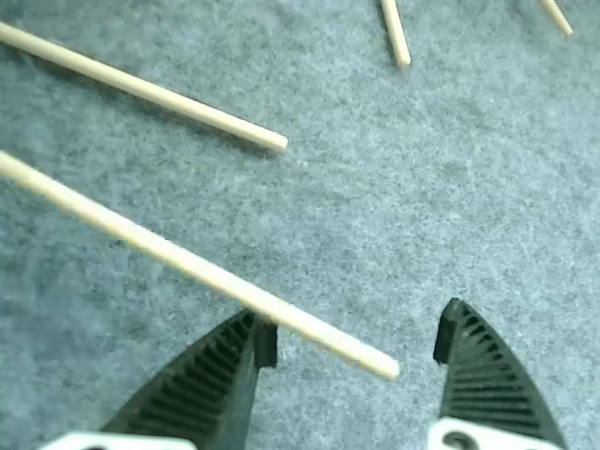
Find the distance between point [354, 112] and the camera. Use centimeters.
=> approximately 18.8 centimeters
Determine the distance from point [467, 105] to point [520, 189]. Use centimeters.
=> approximately 4.8 centimeters
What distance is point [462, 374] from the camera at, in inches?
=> approximately 3.7 inches
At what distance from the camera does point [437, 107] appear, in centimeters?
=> approximately 20.2 centimeters
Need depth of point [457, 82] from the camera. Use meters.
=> approximately 0.209 meters
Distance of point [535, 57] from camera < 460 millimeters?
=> yes
